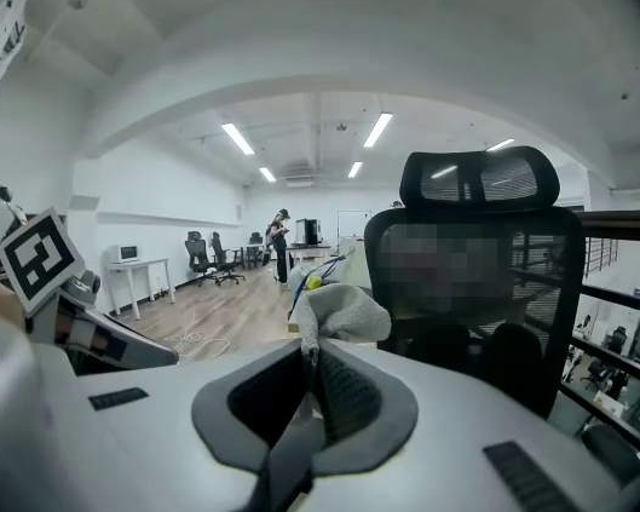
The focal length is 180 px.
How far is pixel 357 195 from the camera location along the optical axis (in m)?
5.366

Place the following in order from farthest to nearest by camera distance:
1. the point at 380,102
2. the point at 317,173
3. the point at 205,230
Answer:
the point at 317,173 > the point at 205,230 > the point at 380,102

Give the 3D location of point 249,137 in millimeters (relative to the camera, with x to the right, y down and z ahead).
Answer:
(-1467, -2497, 3249)

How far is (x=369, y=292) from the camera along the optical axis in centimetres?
55.2

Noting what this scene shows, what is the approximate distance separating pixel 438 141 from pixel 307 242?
3.855 metres

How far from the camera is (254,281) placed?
3929mm

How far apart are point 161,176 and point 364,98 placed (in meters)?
3.898

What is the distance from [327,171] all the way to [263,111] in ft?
9.034

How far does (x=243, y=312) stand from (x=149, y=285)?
6.450 feet

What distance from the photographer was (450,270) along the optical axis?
1.070 feet

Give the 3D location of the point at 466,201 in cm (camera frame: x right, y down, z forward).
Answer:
(31.5, -11.4, 32.2)

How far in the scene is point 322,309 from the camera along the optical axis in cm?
12.3

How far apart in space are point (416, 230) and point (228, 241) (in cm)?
554.9

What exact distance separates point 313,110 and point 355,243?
3.285 metres

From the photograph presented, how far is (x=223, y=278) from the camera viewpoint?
3774mm

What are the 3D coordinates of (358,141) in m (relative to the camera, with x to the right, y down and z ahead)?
(0.896, -2.606, 3.665)

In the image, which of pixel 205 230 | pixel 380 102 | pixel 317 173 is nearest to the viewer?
pixel 380 102

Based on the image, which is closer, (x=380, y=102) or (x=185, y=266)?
(x=380, y=102)

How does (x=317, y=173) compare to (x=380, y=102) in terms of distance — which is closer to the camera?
(x=380, y=102)

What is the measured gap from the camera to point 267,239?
354.4 cm

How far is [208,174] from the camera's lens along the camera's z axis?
3950 millimetres

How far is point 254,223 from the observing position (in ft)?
17.979

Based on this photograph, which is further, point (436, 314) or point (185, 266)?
point (185, 266)
